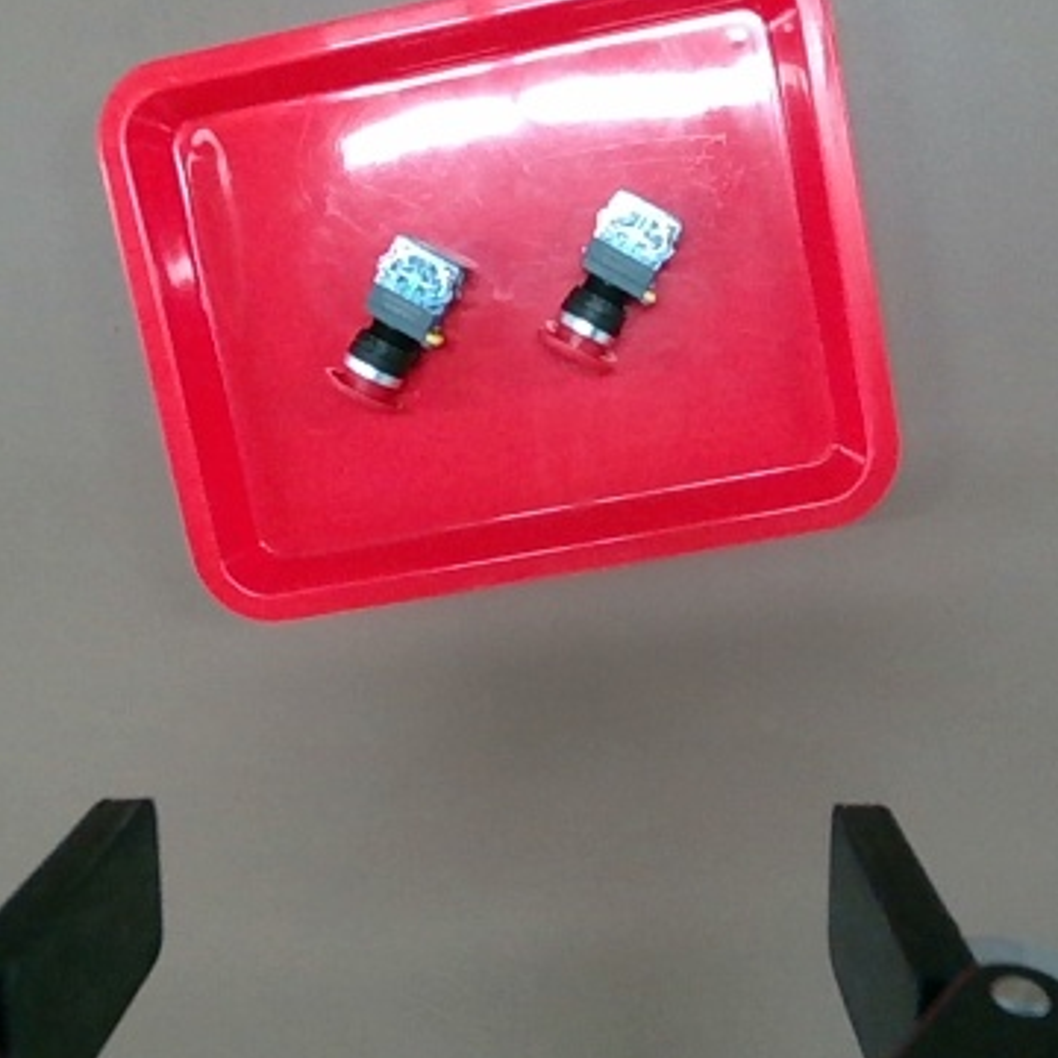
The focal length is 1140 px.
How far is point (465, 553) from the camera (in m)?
0.539
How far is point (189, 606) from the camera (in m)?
0.570
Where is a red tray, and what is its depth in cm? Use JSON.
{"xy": [474, 121], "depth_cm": 52.9}
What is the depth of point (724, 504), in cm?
53.1
